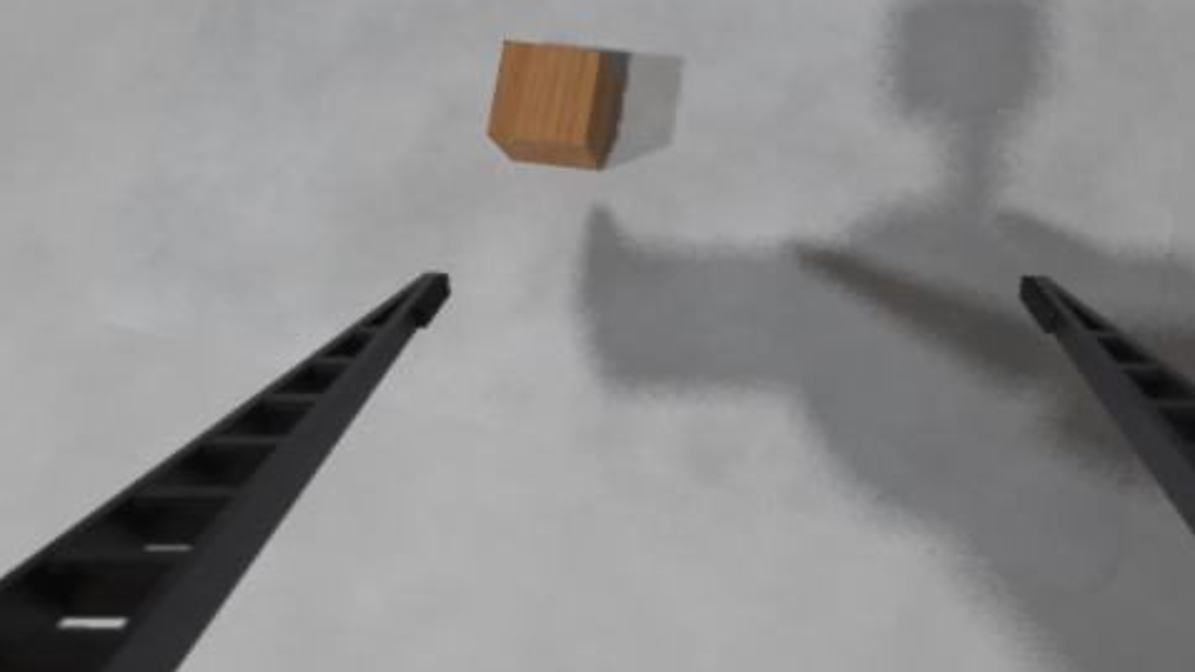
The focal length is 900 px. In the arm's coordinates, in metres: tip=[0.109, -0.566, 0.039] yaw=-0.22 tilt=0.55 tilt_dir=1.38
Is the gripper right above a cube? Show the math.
Cube: pixel (552, 106)
Spot straight below the gripper: (737, 327)
Offset right in the picture ≈ -0.052 m
Offset up in the picture ≈ 0.058 m
Picture right, in the arm's axes = (cos(yaw), sin(yaw)) = (cos(-0.22), sin(-0.22)) = (0.976, -0.218)
Picture up, in the arm's axes = (-sin(yaw), cos(yaw)) = (0.218, 0.976)
Move = offset right * picture right + offset up * picture up = -0.052 * (0.976, -0.218) + 0.058 * (0.218, 0.976) = (-0.038, 0.068) m
New position = tip + move = (0.109, -0.566) + (-0.038, 0.068) = (0.071, -0.498) m
Distance to move = sqrt((-0.038)^2 + 0.068^2) = 0.078 m
Lined up (within 0.02 m)? 0.078 >= 0.02, so no
